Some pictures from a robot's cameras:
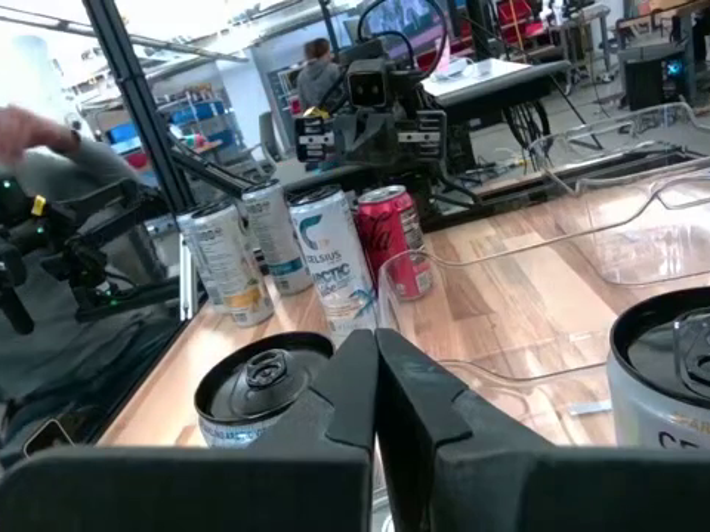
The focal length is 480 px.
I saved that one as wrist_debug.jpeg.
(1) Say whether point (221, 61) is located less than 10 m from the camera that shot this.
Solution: Yes.
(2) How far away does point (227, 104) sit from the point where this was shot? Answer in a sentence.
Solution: From where the picture was taken, point (227, 104) is about 4.75 m away.
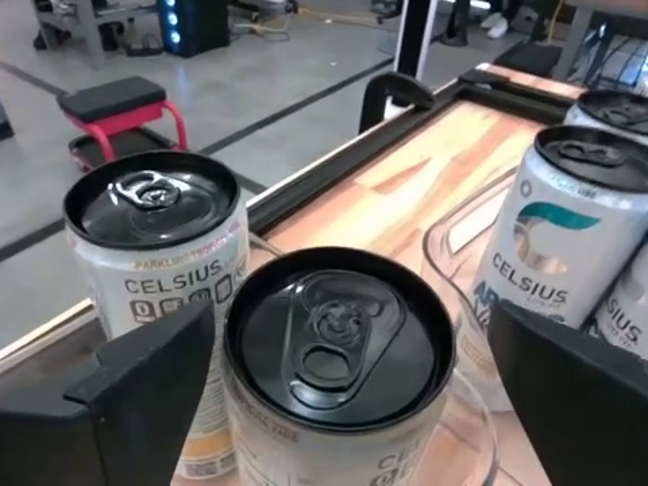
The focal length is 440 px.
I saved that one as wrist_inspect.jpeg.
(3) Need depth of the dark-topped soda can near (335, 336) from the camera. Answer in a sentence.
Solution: The dark-topped soda can near (335, 336) is at a depth of 0.10 m.
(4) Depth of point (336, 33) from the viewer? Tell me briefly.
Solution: Judging by eye, point (336, 33) is 3.86 m from the camera.
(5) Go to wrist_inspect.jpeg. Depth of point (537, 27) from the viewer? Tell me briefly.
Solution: In camera coordinates, point (537, 27) has a depth of 3.93 m.
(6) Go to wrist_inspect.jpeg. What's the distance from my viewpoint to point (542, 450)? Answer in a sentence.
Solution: Relative to the camera, point (542, 450) sits at a depth of 0.09 m.
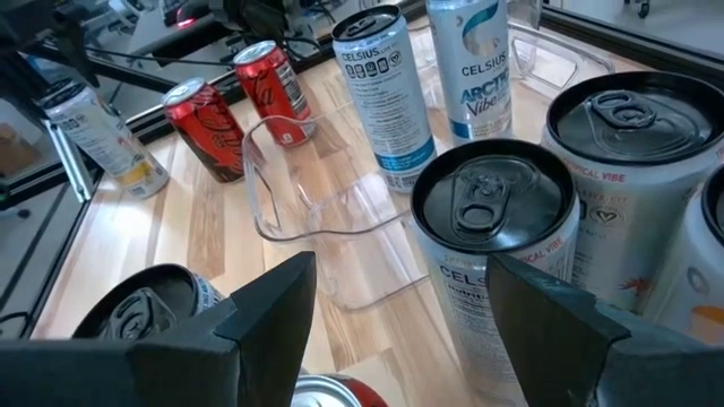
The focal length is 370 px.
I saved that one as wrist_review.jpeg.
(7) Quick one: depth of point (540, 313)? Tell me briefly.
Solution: The camera is separated from point (540, 313) by 0.08 m.
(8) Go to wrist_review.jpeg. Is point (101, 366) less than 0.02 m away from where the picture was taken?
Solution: No.
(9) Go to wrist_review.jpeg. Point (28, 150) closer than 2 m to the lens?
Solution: No.
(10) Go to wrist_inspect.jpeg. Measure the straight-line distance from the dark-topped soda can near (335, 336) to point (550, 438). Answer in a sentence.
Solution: Point (550, 438) lies at a distance from the dark-topped soda can near (335, 336) of about 0.05 m.
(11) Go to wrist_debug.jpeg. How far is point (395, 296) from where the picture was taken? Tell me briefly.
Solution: The z-distance from the camera to point (395, 296) is 0.55 m.
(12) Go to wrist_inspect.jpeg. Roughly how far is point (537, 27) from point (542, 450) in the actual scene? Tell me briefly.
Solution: distance from point (537, 27) to point (542, 450) is roughly 4.70 m
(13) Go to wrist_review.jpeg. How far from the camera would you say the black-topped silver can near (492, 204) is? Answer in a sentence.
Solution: The black-topped silver can near (492, 204) has a depth from the camera of 0.12 m.
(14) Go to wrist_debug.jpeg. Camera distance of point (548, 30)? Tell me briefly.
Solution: The camera depth at point (548, 30) is 4.67 m.
